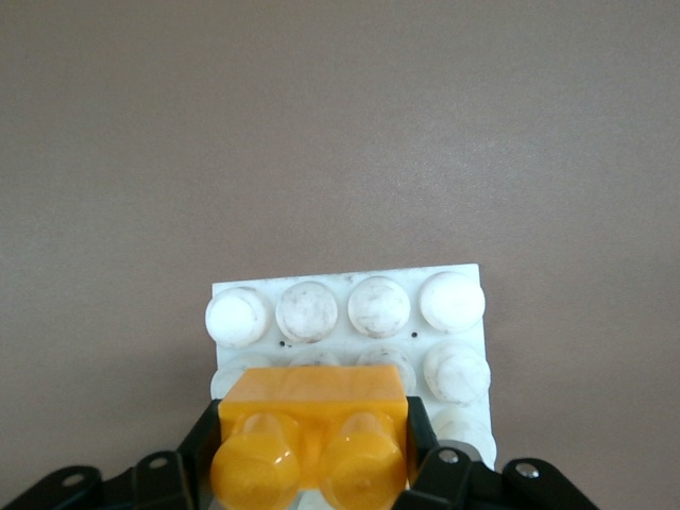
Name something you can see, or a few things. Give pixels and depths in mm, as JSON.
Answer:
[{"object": "yellow block", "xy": [313, 426], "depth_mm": 133}]

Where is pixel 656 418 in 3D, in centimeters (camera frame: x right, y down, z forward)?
(14.8, 7.5, 19.4)

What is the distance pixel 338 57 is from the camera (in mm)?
204

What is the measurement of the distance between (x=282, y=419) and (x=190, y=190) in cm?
12.9

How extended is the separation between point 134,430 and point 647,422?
0.824 feet

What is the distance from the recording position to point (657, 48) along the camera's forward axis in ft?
0.644

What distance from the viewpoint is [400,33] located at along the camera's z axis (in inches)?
7.98

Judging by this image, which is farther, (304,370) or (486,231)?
(486,231)

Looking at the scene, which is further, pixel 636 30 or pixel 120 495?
pixel 636 30

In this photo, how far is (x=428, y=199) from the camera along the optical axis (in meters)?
0.201

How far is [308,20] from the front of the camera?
8.08 inches

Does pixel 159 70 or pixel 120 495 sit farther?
pixel 159 70

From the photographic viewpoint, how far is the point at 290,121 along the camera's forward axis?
205 mm

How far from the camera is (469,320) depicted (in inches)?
7.14

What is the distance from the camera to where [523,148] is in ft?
0.652

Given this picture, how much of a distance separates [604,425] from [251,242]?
192 millimetres

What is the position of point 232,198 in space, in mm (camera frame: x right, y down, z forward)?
(-56, -31, 206)

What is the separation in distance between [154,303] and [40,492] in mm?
116
